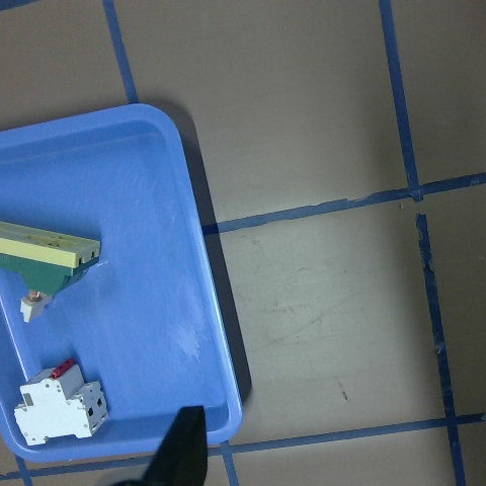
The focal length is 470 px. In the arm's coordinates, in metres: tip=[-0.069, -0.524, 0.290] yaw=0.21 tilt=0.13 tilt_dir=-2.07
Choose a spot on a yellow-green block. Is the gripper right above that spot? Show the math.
Yellow-green block: at (49, 247)
Spot straight below the gripper: (349, 242)
Gap right in the image ≈ -0.270 m
Gap up in the image ≈ 0.001 m
Image right, in the arm's axes = (cos(yaw), sin(yaw)) = (cos(0.21), sin(0.21)) = (0.978, 0.208)
Image up, in the arm's axes = (-sin(yaw), cos(yaw)) = (-0.208, 0.978)
Move = gap right · image right + gap up · image up = -0.270 · (0.978, 0.208) + 0.001 · (-0.208, 0.978) = (-0.264, -0.055) m
Goal = tip + move = (-0.069, -0.524) + (-0.264, -0.055) = (-0.333, -0.579) m
Distance to move = √((-0.264)² + (-0.055)²) = 0.270 m
Lined up (within 0.02 m)? 0.270 ≥ 0.02, so no
